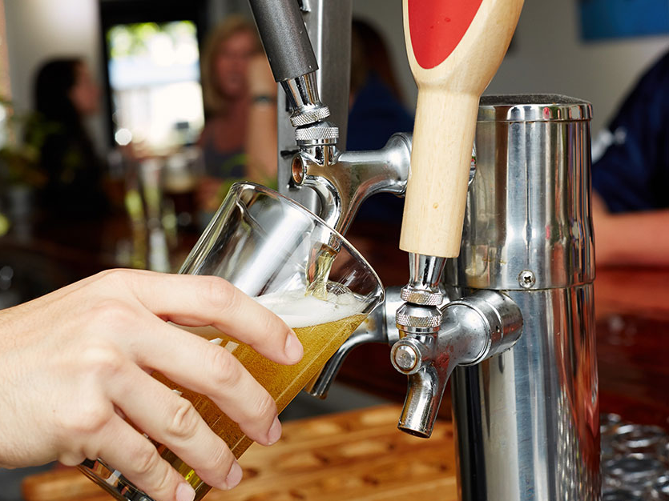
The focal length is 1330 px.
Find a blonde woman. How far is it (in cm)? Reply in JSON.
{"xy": [235, 111], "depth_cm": 361.9}
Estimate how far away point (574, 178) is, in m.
0.609
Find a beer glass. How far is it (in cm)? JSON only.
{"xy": [286, 288], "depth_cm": 58.6}
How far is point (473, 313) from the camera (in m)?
0.592
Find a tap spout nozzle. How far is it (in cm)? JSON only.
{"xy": [450, 350], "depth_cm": 58.3}
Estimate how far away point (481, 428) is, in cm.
63.0
